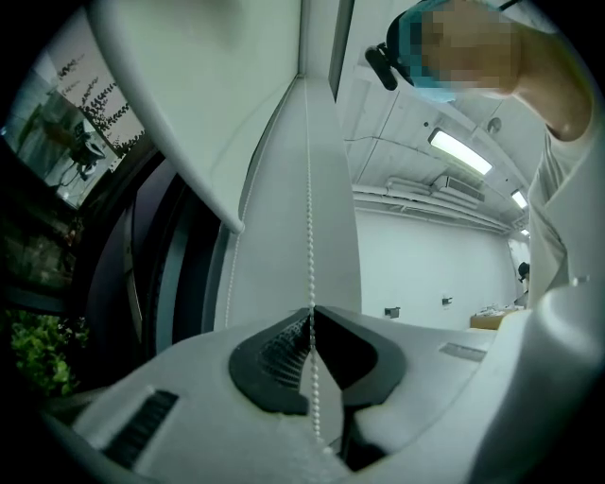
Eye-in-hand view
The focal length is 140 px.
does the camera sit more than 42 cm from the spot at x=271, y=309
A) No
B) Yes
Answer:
A
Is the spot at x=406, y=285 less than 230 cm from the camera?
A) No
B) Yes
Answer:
B
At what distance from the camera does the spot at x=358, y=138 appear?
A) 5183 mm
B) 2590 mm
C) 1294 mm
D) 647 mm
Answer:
C
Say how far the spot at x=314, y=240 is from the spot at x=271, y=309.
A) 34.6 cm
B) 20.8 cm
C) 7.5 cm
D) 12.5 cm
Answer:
D
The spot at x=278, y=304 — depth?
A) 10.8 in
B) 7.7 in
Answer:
B
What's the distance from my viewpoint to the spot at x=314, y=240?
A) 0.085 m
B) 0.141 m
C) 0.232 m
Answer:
C
